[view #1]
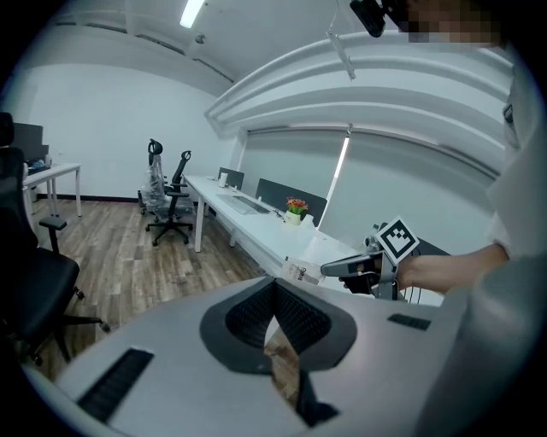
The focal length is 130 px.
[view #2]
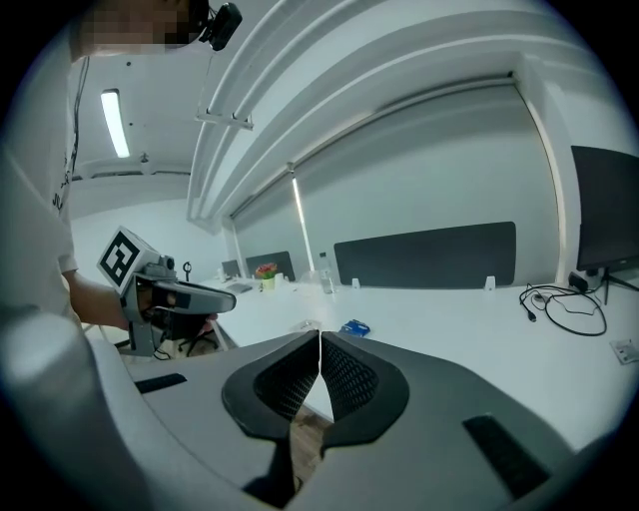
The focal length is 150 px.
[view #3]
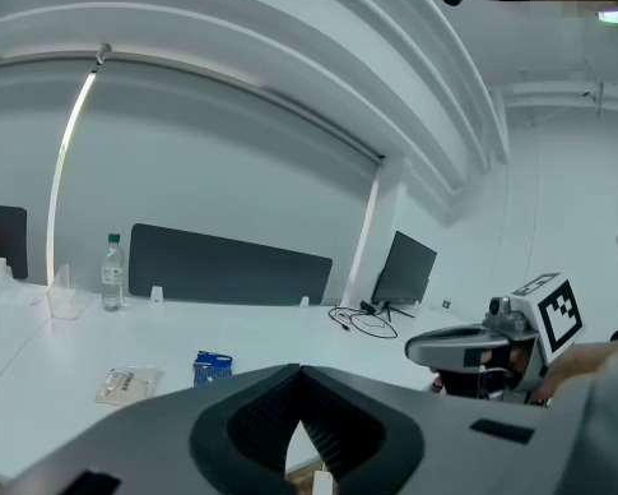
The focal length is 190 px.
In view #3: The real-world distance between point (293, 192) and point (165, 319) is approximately 0.847 metres.
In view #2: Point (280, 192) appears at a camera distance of 1.436 metres.
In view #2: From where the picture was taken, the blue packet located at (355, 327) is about 0.433 metres away.
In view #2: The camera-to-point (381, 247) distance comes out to 0.649 metres.
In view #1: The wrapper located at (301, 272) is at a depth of 0.264 metres.
